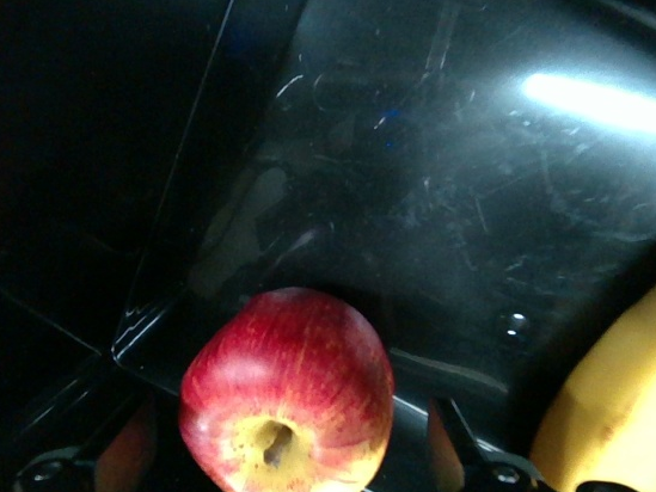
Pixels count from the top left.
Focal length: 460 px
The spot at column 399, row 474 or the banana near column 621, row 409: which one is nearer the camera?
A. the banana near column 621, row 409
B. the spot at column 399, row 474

A

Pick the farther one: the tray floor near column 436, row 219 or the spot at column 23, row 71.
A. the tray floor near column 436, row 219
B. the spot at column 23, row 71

A

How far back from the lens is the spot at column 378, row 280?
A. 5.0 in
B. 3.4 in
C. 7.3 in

C

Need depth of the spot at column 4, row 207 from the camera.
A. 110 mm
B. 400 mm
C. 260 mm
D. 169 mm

A

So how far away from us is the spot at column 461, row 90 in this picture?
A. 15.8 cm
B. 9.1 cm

A

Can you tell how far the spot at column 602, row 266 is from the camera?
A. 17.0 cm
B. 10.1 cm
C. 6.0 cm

A

